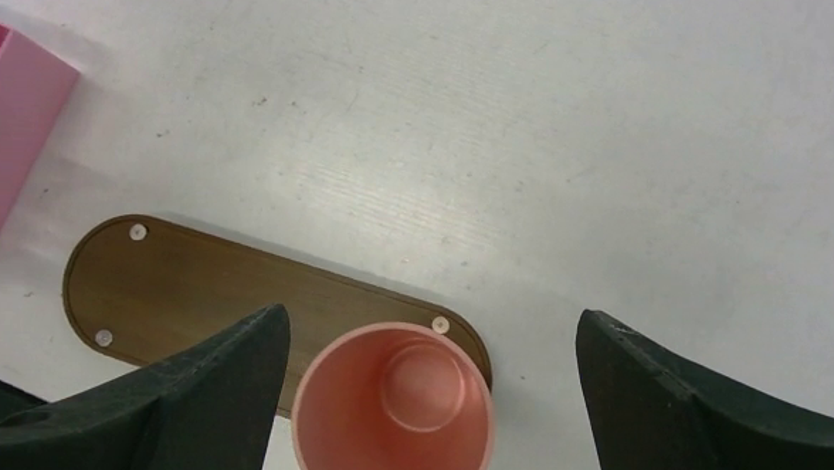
I need to move sideways to line up with the brown wooden tray near column 152, row 286, and the move is 7.8 inches to the left.
Moving straight along its axis, the tool tip reaches the level of the pink cup near column 392, row 408 after 3.0 inches.
The axial distance from the jaws to the brown wooden tray near column 152, row 286 is 5.8 inches.
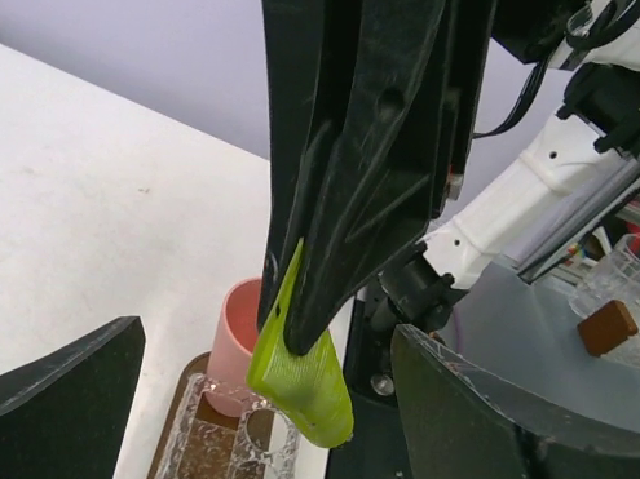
I need to move sideways to line up with the pink cup near column 223, row 371, and the move is 1.8 inches to the left.
Moving straight along its axis, the tool tip reaches the level of the pink cup near column 223, row 371 after 5.0 inches.
